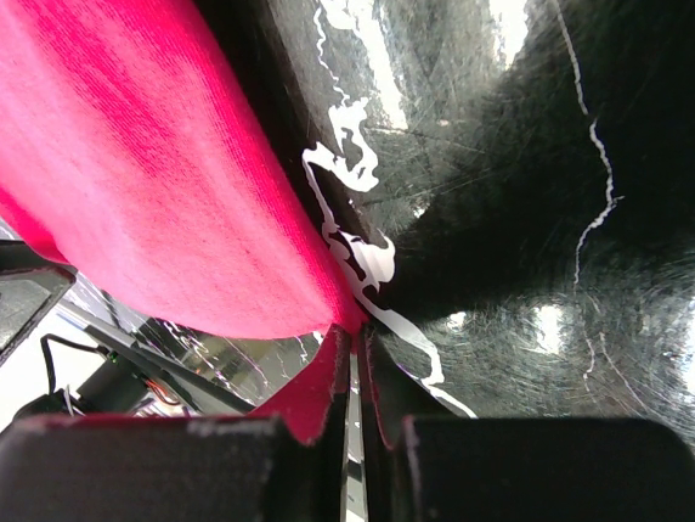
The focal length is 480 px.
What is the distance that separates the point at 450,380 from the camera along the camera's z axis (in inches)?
5.66

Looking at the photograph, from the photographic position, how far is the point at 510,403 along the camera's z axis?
13.2 cm

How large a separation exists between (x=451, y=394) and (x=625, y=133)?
0.11m

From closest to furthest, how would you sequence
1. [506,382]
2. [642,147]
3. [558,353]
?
[642,147] < [558,353] < [506,382]

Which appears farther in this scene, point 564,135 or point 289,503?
point 564,135

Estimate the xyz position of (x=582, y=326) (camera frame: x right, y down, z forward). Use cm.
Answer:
(4.7, 1.3, 9.4)

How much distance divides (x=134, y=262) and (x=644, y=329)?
16.6 centimetres

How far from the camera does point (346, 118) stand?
92 mm

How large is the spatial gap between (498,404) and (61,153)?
156mm

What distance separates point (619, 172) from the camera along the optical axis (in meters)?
0.07

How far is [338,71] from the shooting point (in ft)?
0.28

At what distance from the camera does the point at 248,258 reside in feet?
0.45

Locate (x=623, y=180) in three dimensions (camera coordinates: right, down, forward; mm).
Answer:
(40, -12, 68)

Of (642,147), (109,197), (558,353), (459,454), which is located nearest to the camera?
(459,454)

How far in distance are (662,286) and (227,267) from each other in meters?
0.11

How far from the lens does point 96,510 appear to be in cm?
3.0

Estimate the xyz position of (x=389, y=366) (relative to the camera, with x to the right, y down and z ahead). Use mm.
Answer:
(9, 23, 103)

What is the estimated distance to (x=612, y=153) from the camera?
0.07m

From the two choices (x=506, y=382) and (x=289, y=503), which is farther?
(x=506, y=382)

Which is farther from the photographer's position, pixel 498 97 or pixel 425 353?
pixel 425 353

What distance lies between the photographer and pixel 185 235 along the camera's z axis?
146mm

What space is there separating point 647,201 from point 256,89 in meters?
0.08

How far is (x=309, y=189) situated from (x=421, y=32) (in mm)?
52
